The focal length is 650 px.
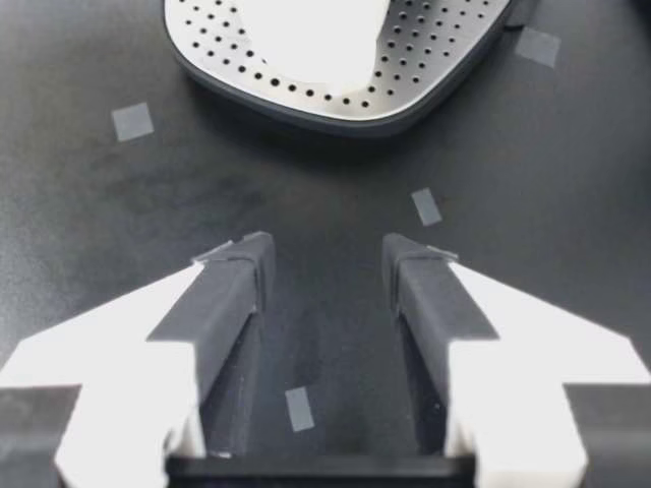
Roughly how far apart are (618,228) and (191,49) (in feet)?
0.769

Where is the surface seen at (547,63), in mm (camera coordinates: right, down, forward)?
(125, -106, 359)

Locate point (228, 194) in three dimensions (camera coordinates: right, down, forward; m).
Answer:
(-0.049, -0.031, 0.337)

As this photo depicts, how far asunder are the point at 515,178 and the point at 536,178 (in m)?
0.011

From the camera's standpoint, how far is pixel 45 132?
348 mm

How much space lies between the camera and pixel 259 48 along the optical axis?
12.49 inches

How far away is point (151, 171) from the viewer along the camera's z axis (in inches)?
13.44

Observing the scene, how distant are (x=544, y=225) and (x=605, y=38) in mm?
120

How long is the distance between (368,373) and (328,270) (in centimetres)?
5.5

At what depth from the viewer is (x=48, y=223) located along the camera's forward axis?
332 mm

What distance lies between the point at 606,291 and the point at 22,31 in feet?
1.136

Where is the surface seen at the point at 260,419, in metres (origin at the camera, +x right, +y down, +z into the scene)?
(-0.029, 0.078, 0.304)

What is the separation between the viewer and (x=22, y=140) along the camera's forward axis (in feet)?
1.137

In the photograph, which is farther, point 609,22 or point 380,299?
point 609,22

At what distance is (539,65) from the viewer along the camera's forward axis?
0.359 m

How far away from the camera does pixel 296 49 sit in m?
0.298

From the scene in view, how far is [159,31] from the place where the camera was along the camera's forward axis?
14.44 inches

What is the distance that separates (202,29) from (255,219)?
101 mm

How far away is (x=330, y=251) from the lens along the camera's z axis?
32.8 centimetres
